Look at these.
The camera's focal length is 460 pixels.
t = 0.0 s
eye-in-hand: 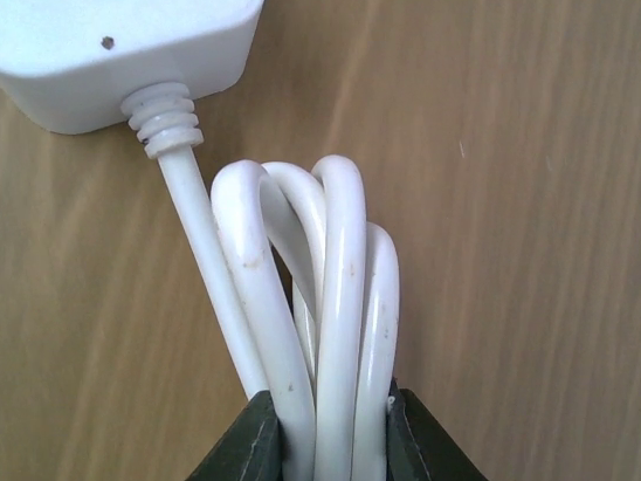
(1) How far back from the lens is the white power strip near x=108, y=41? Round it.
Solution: Depth: 0.07 metres.
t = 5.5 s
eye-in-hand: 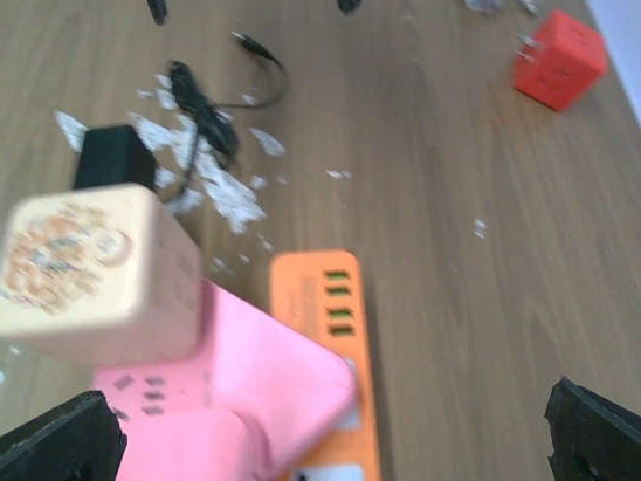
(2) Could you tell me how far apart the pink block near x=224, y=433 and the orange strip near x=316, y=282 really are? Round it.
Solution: They're about 0.10 metres apart.
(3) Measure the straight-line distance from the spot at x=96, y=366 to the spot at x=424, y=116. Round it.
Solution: Close to 0.32 metres.
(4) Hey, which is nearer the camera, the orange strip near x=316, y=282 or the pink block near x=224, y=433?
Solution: Looks like the pink block.
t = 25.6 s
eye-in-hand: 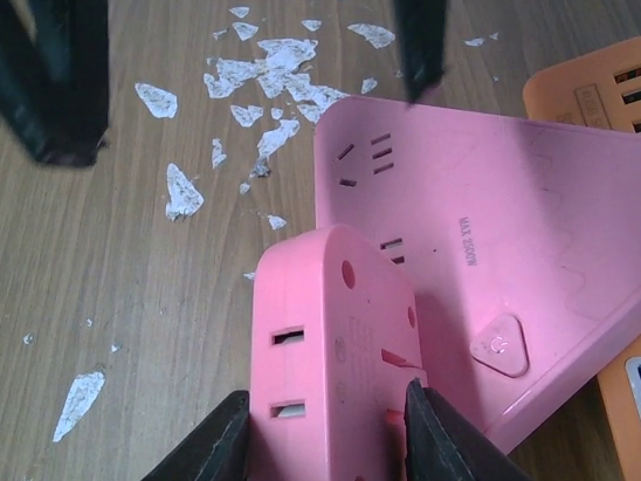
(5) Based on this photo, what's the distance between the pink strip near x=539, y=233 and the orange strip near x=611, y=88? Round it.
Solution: Approximately 0.08 metres.
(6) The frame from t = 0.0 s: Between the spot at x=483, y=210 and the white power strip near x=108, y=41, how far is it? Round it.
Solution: It comes to 0.10 metres.
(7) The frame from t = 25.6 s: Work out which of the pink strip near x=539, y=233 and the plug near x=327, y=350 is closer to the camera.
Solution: The plug, I think.
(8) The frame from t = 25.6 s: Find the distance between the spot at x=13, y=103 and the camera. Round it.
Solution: The spot at x=13, y=103 sits about 0.08 metres away.
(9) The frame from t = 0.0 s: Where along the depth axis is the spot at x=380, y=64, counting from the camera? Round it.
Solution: 0.12 metres.
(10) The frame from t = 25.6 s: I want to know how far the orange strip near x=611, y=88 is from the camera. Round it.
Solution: Roughly 0.16 metres.
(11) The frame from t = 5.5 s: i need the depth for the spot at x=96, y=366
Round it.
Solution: Somewhere near 0.19 metres.
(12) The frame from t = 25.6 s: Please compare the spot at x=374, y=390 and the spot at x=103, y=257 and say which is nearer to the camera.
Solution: The spot at x=374, y=390 is closer to the camera.
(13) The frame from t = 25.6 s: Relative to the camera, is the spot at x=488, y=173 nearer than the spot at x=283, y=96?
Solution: yep
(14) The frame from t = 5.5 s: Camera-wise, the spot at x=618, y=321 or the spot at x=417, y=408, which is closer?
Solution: The spot at x=417, y=408 is closest.
